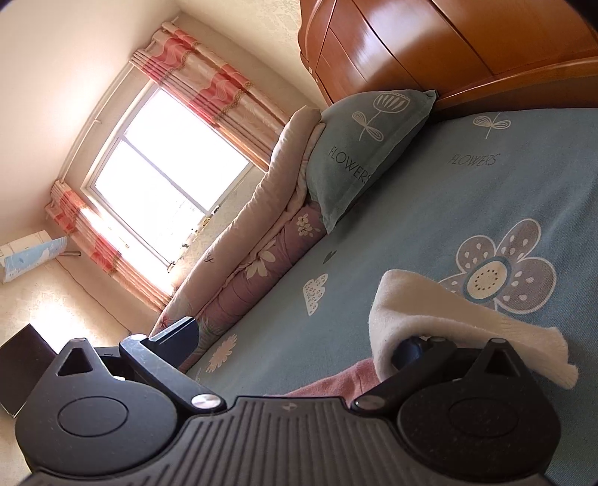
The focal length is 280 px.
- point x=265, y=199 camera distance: 81 cm
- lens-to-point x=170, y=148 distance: 234 cm
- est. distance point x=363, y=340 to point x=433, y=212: 22 cm
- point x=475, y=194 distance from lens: 32 cm
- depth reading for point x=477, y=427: 4 cm
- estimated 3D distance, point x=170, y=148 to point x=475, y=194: 263 cm
